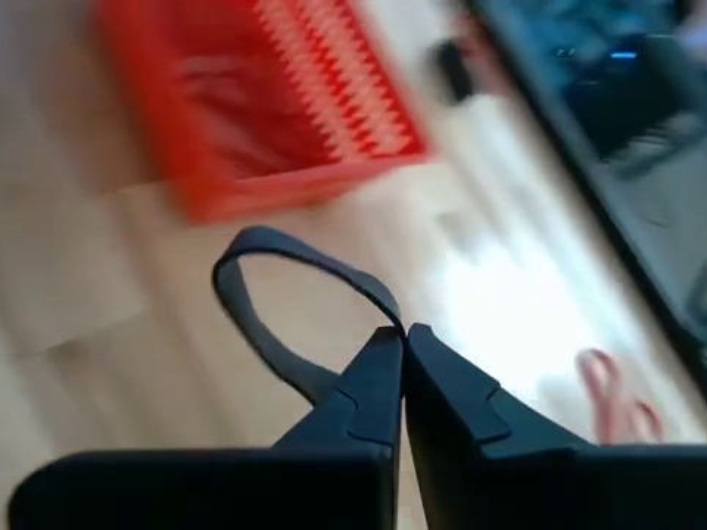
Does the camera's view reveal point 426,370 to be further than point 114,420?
No

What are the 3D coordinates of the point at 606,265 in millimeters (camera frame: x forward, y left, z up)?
(392, -210, -1)

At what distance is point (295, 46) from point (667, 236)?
301.7 centimetres

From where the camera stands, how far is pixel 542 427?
0.061m

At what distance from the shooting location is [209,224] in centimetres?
20.6

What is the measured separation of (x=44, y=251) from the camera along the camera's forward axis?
0.555 ft

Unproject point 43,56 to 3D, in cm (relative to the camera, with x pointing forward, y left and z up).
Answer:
(19.7, 12.7, 8.6)

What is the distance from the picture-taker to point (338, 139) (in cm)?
25.5

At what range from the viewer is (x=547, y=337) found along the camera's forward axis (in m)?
0.309

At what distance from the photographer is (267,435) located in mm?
187

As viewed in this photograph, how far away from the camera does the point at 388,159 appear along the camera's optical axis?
0.660 feet

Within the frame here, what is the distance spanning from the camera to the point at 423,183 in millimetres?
303

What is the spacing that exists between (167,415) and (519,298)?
0.226 m

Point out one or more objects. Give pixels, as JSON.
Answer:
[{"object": "black rubber band", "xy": [301, 312]}]

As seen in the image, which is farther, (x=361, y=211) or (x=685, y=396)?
(x=685, y=396)

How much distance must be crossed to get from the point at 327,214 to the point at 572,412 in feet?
0.641

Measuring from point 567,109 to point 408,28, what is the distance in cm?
263.2

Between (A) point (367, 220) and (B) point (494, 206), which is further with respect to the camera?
(B) point (494, 206)
